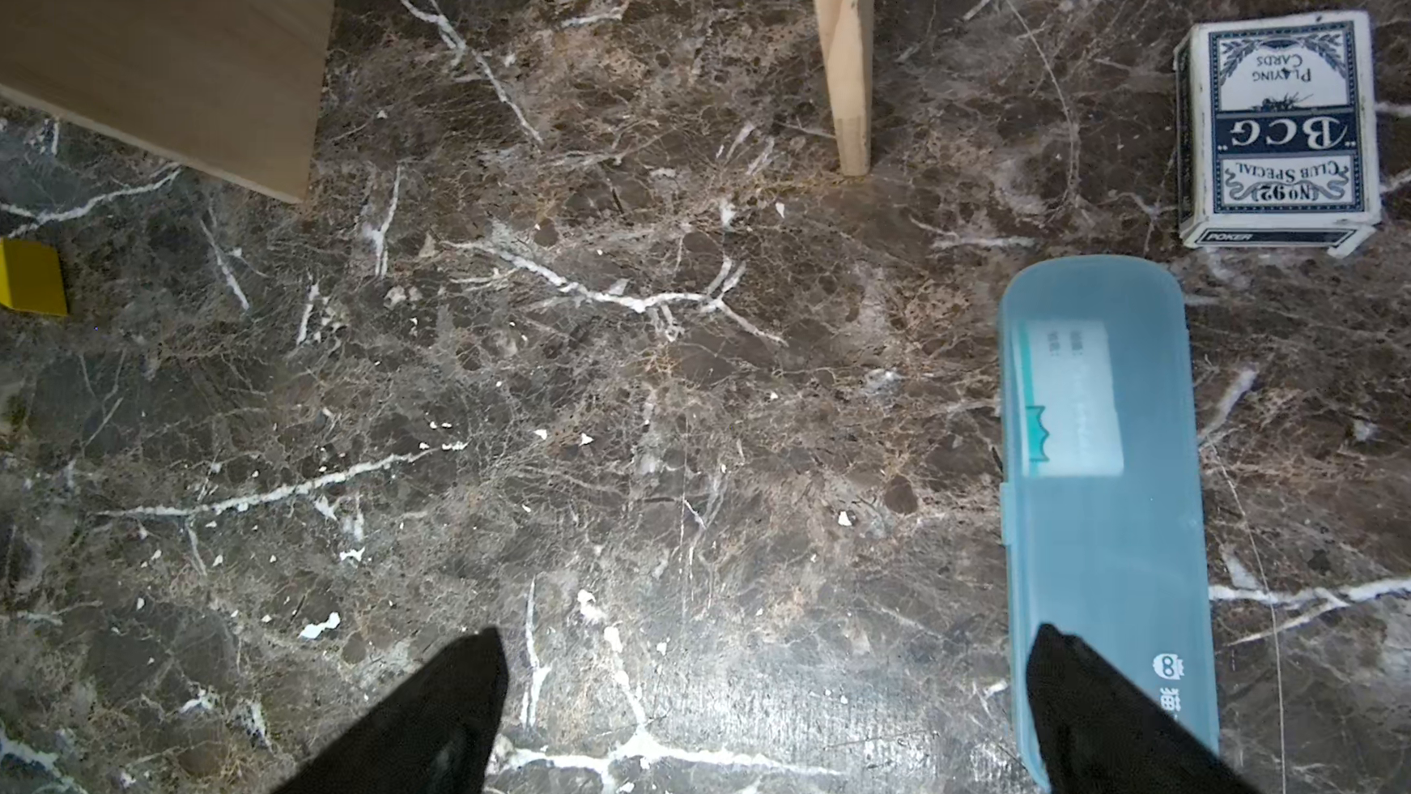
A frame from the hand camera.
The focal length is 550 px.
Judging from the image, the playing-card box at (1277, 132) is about 9.5 cm long.
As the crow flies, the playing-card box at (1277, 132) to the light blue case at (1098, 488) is 16.5 cm.
